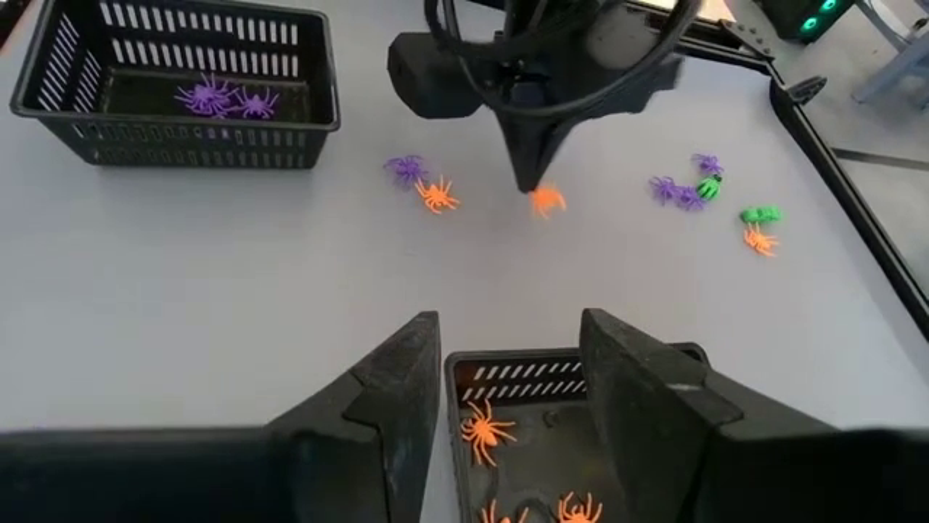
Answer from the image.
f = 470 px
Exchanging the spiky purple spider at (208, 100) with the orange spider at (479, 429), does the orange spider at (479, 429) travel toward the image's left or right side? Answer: left
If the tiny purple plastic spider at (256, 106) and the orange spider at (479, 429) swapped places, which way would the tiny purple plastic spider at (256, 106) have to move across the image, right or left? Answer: right
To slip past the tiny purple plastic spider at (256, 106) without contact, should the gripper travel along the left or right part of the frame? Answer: right
